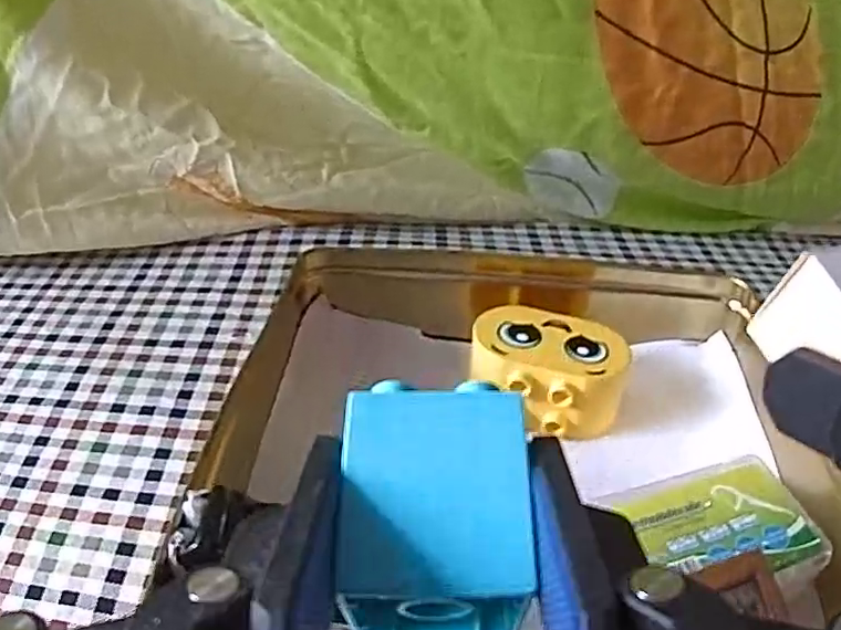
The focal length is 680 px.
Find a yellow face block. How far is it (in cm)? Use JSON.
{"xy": [547, 375], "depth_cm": 24.3}
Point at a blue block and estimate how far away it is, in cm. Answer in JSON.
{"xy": [432, 510], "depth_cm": 10.4}
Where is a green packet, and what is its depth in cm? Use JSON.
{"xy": [718, 514], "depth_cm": 18.7}
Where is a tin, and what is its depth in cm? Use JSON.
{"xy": [276, 370], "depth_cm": 25.0}
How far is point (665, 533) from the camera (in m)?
0.181
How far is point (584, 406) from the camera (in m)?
0.246
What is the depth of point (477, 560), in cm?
9.9
